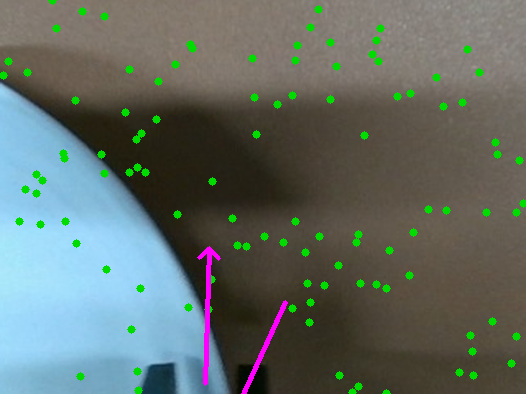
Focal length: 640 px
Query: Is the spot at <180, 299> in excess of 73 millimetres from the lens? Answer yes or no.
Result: yes
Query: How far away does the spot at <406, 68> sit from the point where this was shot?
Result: roughly 151 millimetres
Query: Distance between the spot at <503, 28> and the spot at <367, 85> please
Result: roughly 33 millimetres
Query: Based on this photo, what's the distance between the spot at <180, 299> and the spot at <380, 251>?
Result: roughly 52 millimetres
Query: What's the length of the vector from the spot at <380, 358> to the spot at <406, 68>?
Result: roughly 74 millimetres
